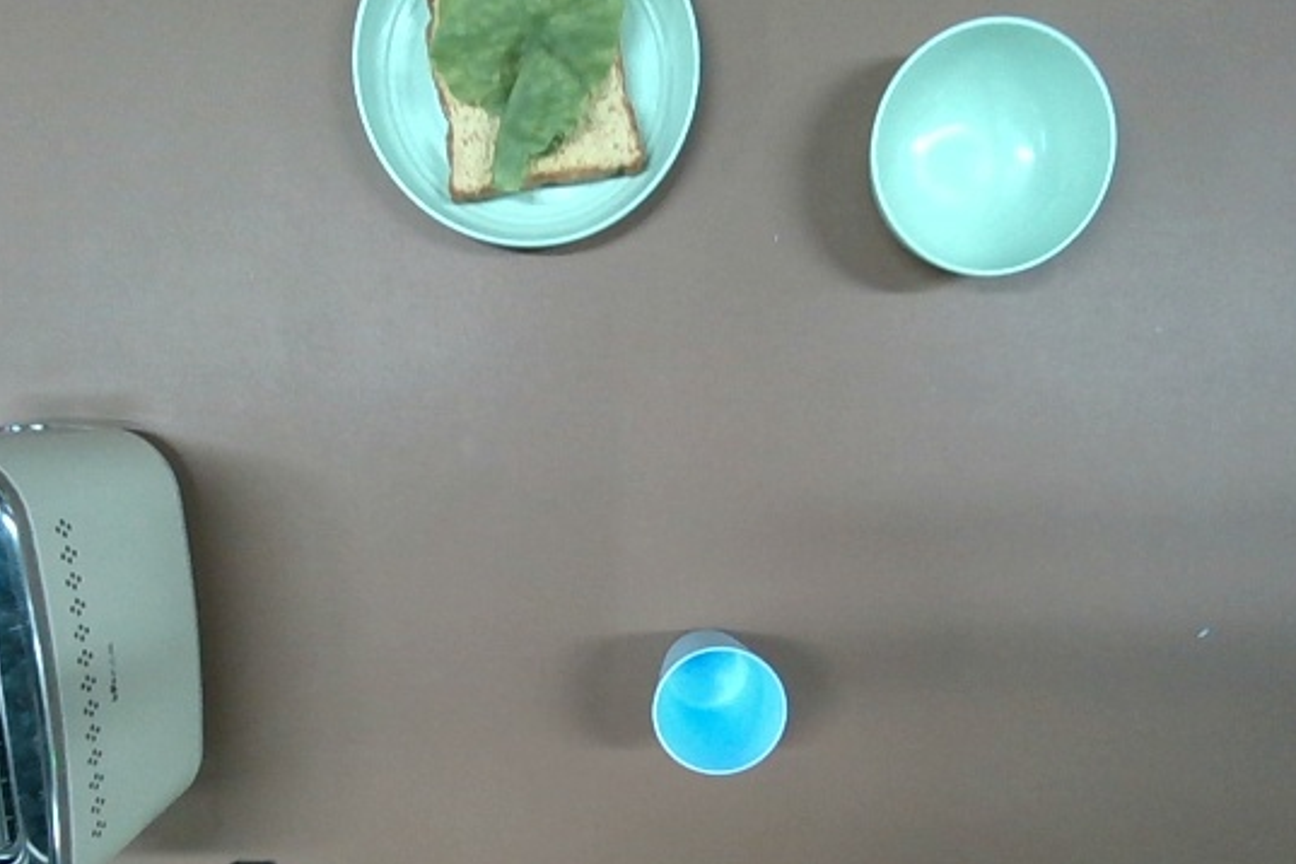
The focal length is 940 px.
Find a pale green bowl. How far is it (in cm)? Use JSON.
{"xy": [997, 124], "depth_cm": 54.7}
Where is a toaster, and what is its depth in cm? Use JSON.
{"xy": [15, 619], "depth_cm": 43.1}
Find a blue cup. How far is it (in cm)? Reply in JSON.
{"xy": [717, 708], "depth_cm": 61.0}
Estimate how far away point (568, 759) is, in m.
0.633
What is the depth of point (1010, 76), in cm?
53.1
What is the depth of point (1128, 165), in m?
0.565
